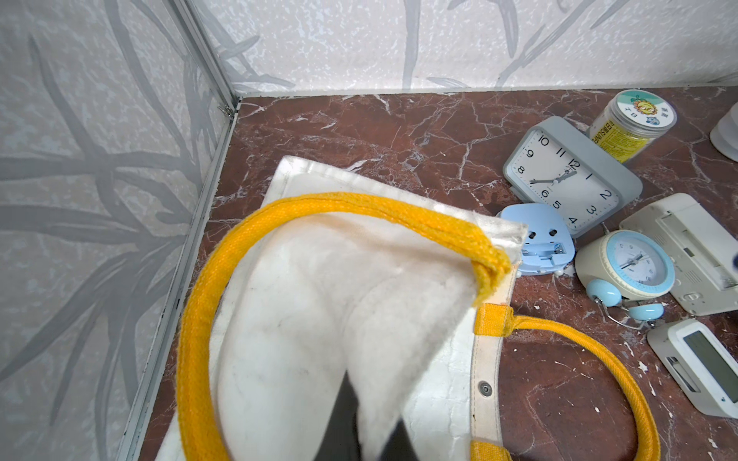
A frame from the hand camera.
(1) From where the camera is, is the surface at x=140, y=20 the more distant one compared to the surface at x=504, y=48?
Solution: No
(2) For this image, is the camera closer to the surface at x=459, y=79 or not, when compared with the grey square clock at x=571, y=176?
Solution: No
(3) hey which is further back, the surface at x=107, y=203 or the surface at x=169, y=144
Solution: The surface at x=169, y=144
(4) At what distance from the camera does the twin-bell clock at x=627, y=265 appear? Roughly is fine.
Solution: 32 cm
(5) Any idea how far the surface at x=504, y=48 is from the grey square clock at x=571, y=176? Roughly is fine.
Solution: 31 cm
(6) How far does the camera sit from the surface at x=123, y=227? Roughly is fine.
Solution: 34 cm
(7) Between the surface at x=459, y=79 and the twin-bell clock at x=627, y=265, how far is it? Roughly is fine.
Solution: 44 cm
